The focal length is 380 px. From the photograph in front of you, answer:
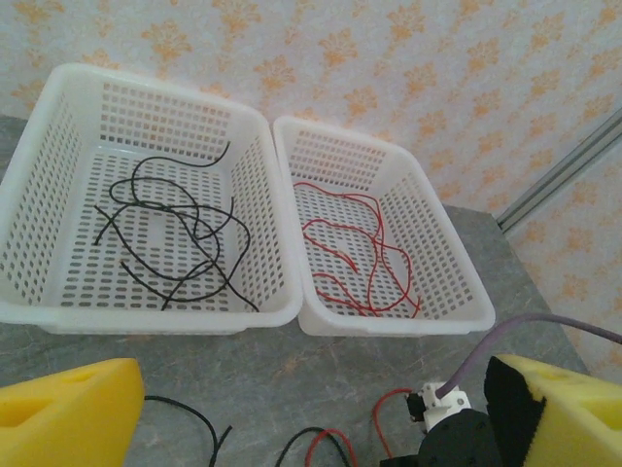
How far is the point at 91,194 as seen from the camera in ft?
1.54

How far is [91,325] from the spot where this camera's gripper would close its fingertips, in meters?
0.25

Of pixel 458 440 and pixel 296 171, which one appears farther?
pixel 296 171

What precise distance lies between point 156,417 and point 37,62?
17.27 inches

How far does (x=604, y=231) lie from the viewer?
2.345 feet

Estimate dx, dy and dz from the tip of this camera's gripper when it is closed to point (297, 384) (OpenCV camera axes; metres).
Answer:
(-0.011, 0.134, 0.335)

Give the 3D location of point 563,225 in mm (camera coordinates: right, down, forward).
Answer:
(534, -19, 788)

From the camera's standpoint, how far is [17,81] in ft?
1.56

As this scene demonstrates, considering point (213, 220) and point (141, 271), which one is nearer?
point (141, 271)

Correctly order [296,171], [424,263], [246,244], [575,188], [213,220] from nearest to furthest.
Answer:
[246,244], [213,220], [424,263], [296,171], [575,188]

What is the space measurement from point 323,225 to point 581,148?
0.56 meters

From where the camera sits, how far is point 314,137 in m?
0.61

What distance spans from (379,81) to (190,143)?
29.5 centimetres

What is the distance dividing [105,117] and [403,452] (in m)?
0.56

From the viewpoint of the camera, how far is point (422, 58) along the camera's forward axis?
1.810 feet

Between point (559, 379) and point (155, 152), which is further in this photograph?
point (155, 152)

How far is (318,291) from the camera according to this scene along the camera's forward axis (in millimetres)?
512

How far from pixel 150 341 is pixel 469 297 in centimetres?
39.4

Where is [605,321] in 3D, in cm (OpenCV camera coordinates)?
(54.9, 15.9, 69.4)

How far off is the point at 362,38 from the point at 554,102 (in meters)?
0.39

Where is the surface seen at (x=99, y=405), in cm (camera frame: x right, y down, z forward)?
(-4.3, 3.5, 7.8)

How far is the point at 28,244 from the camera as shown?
0.34 metres

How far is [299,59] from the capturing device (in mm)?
522

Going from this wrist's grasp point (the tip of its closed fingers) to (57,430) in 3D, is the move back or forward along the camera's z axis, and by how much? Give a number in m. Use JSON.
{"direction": "back", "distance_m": 0.027}

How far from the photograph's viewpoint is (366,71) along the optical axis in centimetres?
55.3

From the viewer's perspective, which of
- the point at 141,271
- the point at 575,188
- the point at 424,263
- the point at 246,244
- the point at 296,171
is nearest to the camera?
the point at 141,271

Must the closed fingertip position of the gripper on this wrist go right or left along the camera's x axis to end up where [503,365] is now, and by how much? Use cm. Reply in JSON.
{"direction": "right", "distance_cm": 4.3}
